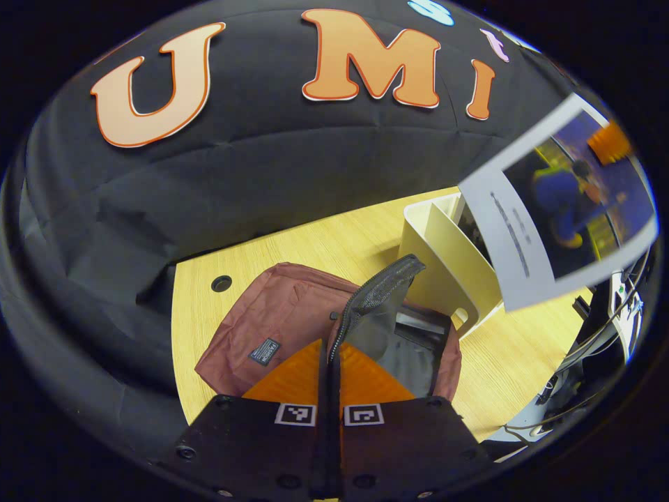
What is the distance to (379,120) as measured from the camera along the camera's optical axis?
1.450ft

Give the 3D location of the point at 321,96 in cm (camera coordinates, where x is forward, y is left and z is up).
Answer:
(34.8, 2.1, 35.5)

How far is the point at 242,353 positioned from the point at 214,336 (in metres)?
0.050

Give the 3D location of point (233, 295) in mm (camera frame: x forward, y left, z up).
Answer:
(473, 234, -117)

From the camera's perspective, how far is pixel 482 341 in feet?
1.105

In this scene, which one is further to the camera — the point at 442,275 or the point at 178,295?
the point at 178,295

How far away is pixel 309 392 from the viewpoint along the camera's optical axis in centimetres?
8.0

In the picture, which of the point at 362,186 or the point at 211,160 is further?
the point at 362,186

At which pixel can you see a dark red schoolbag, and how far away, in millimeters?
(283, 317), 322 millimeters

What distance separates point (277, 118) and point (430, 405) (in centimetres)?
49.5

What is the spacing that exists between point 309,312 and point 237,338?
0.121 m

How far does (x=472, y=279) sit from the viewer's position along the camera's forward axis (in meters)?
0.360

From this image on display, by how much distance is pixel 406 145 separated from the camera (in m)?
0.534

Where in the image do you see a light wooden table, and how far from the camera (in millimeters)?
(269,258), 558 millimeters

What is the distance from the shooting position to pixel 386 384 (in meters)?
0.086

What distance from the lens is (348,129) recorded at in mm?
438

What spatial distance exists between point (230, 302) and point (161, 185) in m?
0.341

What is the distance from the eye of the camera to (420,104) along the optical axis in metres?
0.430

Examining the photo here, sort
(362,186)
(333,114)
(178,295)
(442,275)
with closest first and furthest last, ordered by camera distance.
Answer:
(442,275) < (333,114) < (178,295) < (362,186)
